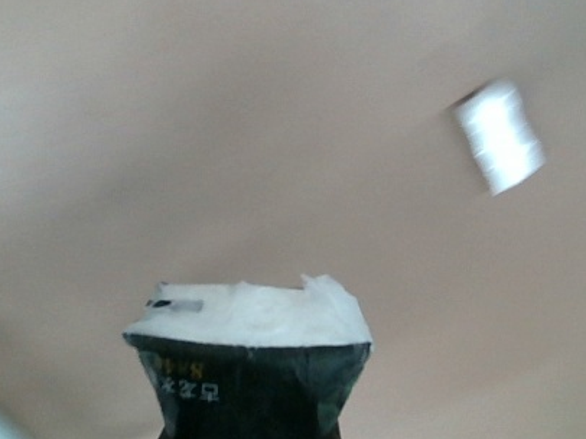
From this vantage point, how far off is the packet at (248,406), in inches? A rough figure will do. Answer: 4 in
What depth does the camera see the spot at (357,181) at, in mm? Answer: 357 mm
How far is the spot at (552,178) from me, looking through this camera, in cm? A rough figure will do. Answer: 36 cm
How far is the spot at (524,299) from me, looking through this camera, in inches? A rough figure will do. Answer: 16 in
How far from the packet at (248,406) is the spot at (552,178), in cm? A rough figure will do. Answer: 31 cm
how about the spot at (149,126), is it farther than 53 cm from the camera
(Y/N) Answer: N
